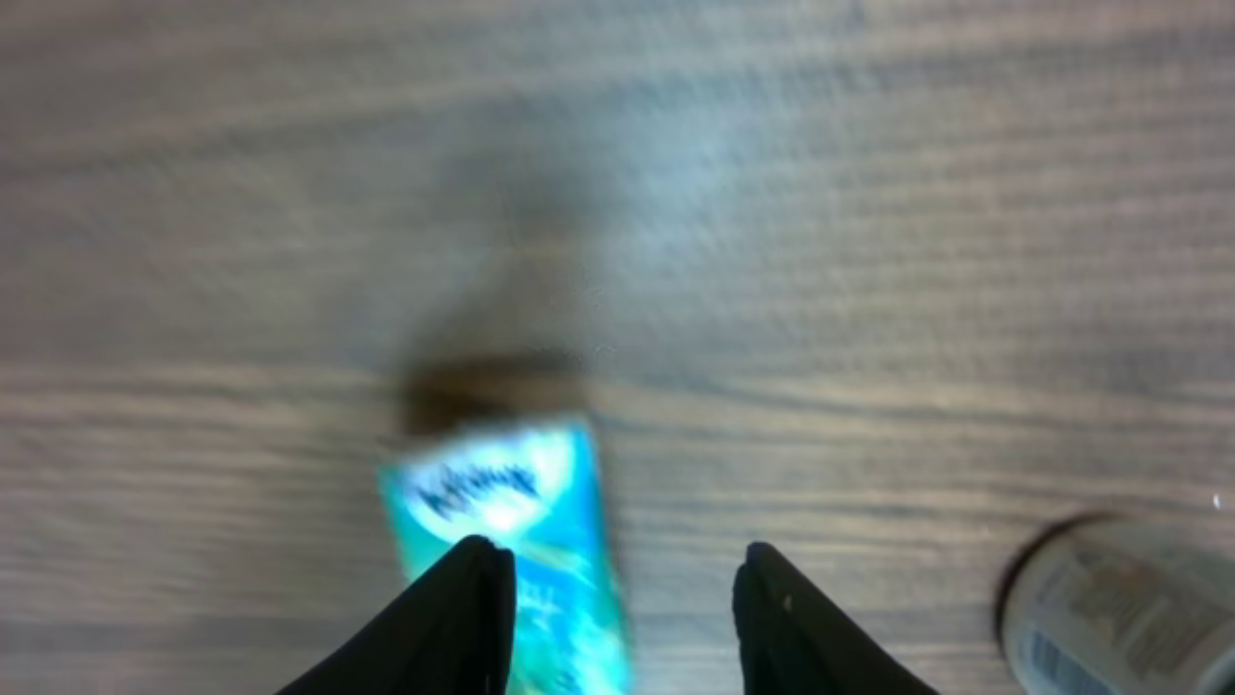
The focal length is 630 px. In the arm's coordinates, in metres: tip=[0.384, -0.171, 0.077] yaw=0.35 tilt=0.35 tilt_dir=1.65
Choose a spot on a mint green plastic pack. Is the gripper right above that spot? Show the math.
Mint green plastic pack: pixel (504, 485)
Going straight down, the gripper lands at: (589, 445)
Error right in the image ≈ -0.021 m
Error up in the image ≈ -0.008 m
Image right, in the arm's axes = (cos(yaw), sin(yaw)) = (cos(0.35), sin(0.35)) = (0.939, 0.343)
Image up, in the arm's axes = (-sin(yaw), cos(yaw)) = (-0.343, 0.939)
Move = error right * image right + error up * image up = -0.021 * (0.939, 0.343) + (-0.008) * (-0.343, 0.939) = (-0.017, -0.015) m
Goal = tip + move = (0.384, -0.171) + (-0.017, -0.015) = (0.367, -0.186) m
Length of the move = sqrt((-0.017)^2 + (-0.015)^2) = 0.023 m
Lined up (within 0.02 m)? 0.023 >= 0.02, so no
